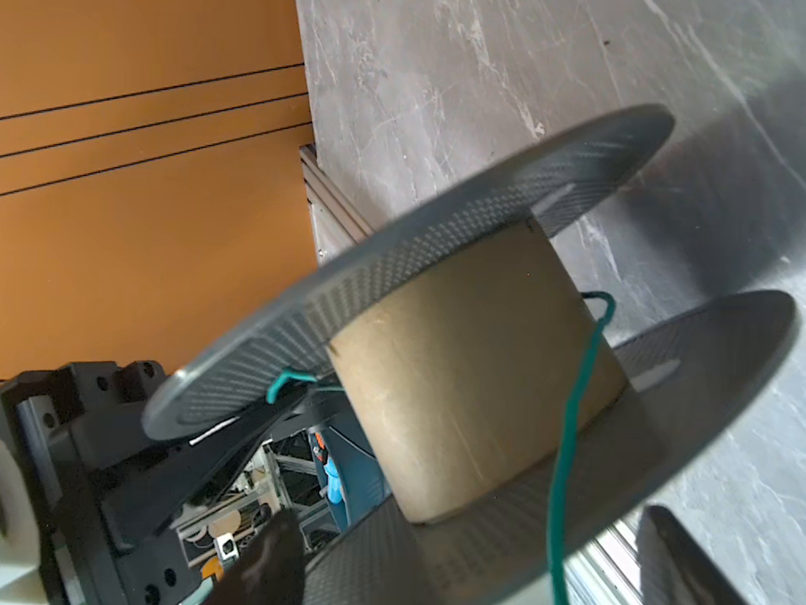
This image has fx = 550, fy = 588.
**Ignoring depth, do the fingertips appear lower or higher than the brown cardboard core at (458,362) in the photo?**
lower

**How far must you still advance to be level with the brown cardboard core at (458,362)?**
0.06 metres

